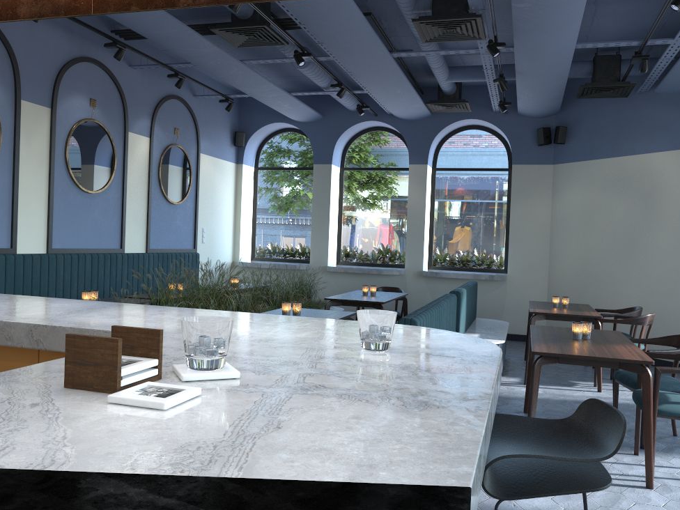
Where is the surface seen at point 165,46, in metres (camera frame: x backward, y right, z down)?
(-6.56, -1.85, -2.21)

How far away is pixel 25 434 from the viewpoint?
87 centimetres

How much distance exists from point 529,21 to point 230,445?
5.44 metres

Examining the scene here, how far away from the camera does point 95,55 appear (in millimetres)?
7147

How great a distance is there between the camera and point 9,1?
2.42 metres

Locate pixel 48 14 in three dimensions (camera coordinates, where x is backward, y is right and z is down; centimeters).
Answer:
(-237, -111, -92)

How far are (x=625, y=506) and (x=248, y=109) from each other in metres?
8.82

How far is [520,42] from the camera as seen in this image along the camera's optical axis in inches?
238

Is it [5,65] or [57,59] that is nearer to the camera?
[5,65]

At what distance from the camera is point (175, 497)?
34.2 inches

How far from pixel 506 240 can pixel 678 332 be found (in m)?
3.06

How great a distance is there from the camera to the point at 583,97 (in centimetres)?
792

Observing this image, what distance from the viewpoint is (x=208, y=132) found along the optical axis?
9.73 m

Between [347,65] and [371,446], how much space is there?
6.68 m

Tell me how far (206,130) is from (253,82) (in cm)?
200

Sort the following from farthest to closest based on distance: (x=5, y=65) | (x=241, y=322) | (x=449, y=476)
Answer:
(x=5, y=65) → (x=241, y=322) → (x=449, y=476)

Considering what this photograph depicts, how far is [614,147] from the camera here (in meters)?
8.30

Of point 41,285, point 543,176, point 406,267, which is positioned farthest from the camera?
point 406,267

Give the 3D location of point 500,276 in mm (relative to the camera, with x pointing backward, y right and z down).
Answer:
(-9241, 2406, 329)

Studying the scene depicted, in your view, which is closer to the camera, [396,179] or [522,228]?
[522,228]

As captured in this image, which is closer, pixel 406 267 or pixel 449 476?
pixel 449 476

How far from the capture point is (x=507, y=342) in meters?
9.21

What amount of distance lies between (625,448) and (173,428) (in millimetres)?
4311
